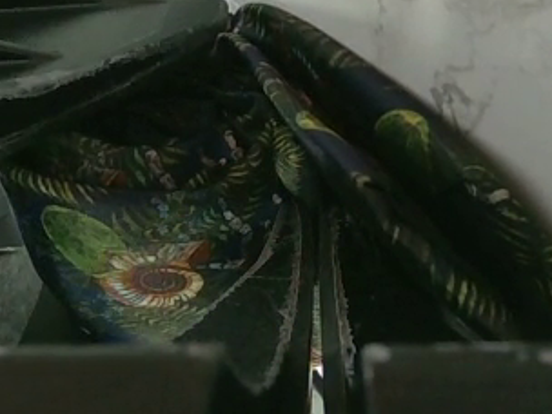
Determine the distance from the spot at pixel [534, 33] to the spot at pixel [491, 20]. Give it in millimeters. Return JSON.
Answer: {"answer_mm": 6}
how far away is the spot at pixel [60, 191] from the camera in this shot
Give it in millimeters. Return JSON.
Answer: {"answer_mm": 141}
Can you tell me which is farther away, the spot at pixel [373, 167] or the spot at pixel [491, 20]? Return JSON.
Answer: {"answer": "spot at pixel [373, 167]"}
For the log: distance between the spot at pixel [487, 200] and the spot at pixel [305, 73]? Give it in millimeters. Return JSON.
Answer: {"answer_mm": 43}
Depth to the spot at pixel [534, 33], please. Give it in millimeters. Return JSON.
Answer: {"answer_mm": 69}
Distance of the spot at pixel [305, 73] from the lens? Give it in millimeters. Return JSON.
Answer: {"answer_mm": 120}
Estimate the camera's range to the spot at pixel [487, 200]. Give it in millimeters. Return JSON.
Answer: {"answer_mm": 90}
